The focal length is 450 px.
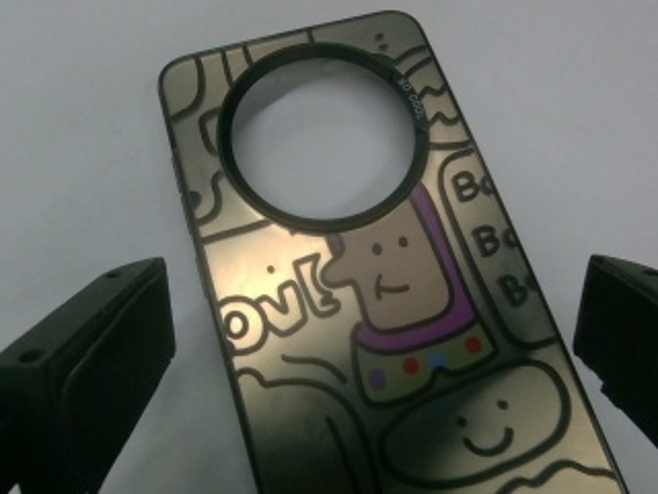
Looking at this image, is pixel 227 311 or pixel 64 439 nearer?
pixel 64 439

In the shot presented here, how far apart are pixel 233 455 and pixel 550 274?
9.8 cm

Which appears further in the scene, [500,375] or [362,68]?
[362,68]

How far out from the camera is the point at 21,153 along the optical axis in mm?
130

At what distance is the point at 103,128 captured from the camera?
5.23 inches

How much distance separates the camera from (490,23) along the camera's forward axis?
0.148 meters

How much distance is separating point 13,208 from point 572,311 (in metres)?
0.160

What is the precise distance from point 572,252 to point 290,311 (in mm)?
84

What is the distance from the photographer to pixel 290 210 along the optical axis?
5.05 inches

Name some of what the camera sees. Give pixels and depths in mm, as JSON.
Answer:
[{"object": "phone case", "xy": [387, 287], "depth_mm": 110}]

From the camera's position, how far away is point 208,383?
0.378 ft

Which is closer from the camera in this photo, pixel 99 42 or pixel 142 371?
pixel 142 371

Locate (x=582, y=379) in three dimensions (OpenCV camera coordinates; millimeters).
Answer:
(67, 35, 118)

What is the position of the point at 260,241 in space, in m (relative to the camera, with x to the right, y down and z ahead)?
(-0.017, -0.001, 0.113)

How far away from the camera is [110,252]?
123 mm

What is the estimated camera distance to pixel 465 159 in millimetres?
121

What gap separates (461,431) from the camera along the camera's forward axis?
102mm

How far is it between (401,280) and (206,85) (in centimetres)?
7.7
